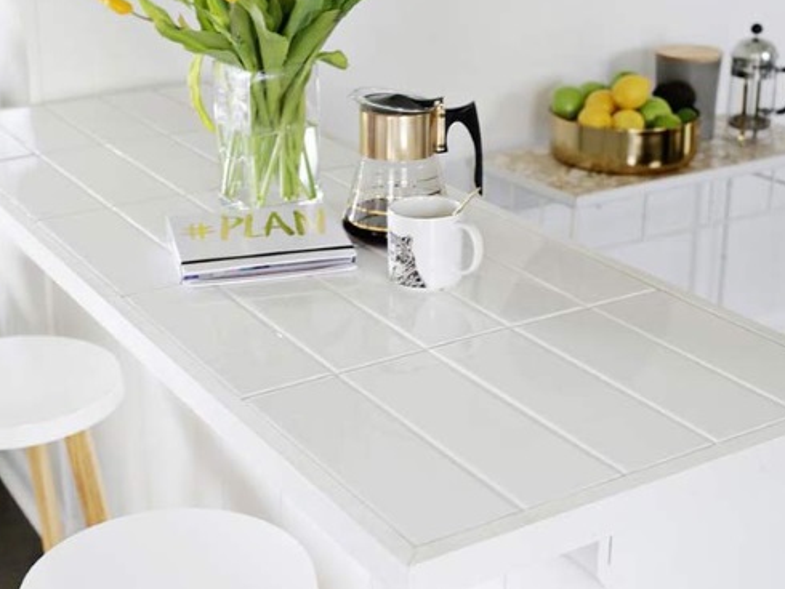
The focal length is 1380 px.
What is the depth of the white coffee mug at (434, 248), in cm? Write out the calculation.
Edges: (434, 194), (434, 291)
Physical span ~ 10.9 cm
Span in pixels = 291 - 194 = 97 px
Distance from the camera = focal length * physical span / span in pixels = 1380 * 10.9 / 97 = 155.1 cm
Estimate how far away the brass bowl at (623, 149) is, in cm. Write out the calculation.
Edges: (549, 144), (697, 149)
Physical span ~ 30.8 cm
Span in pixels = sqrt((697 - 549)**2 + (149 - 144)**2) = 148 px
Distance from the camera = focal length * physical span / span in pixels = 1380 * 30.8 / 148 = 287.2 cm
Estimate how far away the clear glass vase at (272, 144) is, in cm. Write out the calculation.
Edges: (265, 75), (265, 207)
Physical span ~ 17.1 cm
Span in pixels = 207 - 75 = 132 px
Distance from the camera = focal length * physical span / span in pixels = 1380 * 17.1 / 132 = 178.8 cm
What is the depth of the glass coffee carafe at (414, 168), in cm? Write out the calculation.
Edges: (383, 91), (383, 246)
Physical span ~ 18.7 cm
Span in pixels = 246 - 91 = 155 px
Distance from the camera = focal length * physical span / span in pixels = 1380 * 18.7 / 155 = 166.5 cm
